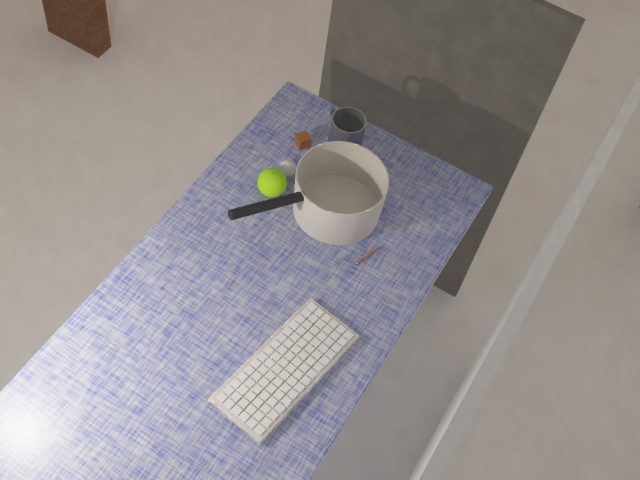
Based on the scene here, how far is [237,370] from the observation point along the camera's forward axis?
161.7 cm

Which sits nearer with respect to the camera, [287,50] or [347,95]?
[347,95]

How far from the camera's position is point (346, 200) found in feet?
6.195

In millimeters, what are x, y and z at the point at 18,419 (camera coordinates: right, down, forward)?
(-549, 327, 1531)

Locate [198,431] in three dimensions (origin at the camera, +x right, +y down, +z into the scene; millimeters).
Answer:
(-225, 354, 1554)

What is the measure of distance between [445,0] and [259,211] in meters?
0.685

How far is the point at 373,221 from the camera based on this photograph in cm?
180.5

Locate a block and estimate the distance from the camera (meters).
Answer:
[302, 140], 1.942 meters

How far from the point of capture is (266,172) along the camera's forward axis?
6.039 feet

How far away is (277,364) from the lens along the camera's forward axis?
1.628m

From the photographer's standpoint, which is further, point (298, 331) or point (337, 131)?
point (337, 131)

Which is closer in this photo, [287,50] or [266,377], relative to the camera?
[266,377]

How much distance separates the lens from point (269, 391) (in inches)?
62.79

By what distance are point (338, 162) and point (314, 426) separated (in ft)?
2.006

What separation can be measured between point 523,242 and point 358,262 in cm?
125.4

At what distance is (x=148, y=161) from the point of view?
2916 mm

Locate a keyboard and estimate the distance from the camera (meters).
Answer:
[283, 370], 1.623 meters

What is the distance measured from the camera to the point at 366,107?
7.632ft

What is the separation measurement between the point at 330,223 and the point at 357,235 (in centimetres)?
8.1
